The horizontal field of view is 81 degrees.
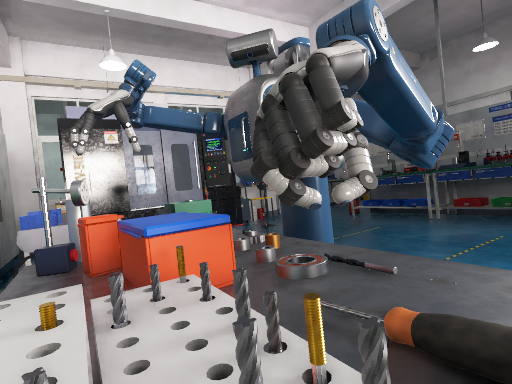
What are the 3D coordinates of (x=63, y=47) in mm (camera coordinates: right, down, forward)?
(-3957, -2970, 6196)

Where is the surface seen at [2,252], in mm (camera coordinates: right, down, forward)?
(-3317, 792, 3944)

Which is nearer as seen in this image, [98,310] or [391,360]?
[391,360]

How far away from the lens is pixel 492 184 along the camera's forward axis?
500.7cm

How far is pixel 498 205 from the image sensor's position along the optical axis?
4587 mm

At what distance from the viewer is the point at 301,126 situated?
0.268m

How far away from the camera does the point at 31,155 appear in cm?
577.6

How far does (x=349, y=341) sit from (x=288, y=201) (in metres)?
0.130

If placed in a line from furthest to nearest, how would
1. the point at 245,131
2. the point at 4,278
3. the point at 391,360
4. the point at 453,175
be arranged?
the point at 453,175 → the point at 4,278 → the point at 245,131 → the point at 391,360

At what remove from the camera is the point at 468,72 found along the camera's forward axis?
25.251ft

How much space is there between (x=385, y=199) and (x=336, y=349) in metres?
6.893

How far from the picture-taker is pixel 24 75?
19.045 ft

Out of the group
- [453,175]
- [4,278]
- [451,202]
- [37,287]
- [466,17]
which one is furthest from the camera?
[466,17]

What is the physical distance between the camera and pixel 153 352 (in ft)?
0.581

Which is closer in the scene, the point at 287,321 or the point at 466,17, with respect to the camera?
the point at 287,321

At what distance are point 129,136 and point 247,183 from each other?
22.474 feet

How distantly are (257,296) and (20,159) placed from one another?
696.8 centimetres

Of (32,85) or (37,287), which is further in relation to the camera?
(32,85)

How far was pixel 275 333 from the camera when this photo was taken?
0.542 feet

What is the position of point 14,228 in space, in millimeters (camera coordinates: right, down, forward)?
(-3882, 587, 4846)

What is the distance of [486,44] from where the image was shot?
5.463m

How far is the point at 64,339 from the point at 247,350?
0.098 m

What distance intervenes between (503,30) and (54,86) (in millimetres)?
10029
